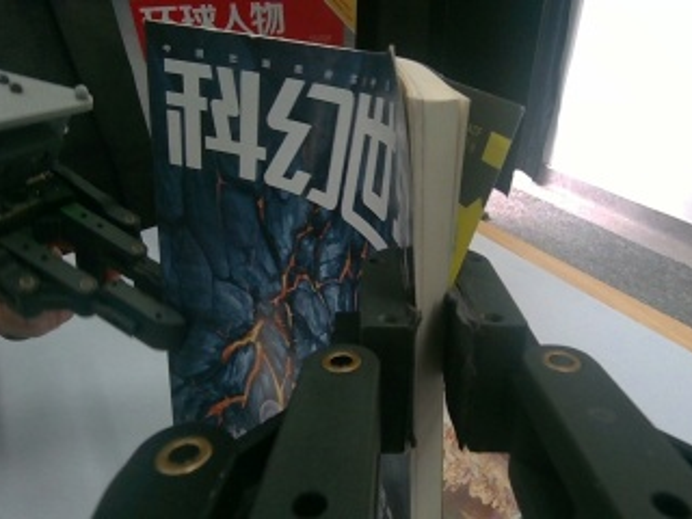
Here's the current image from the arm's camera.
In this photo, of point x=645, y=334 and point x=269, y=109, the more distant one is point x=645, y=334.
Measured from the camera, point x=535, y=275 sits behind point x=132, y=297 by twenty-six centimetres.
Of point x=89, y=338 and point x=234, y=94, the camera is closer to point x=234, y=94.
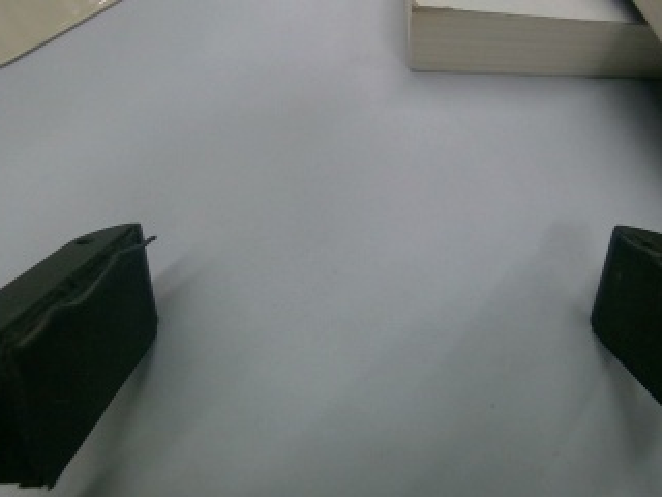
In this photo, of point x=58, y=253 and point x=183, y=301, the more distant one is point x=183, y=301.
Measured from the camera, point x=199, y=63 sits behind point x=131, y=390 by three centimetres.
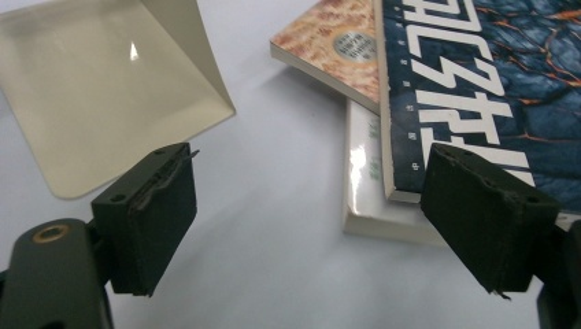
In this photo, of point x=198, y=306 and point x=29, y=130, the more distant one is point x=29, y=130.
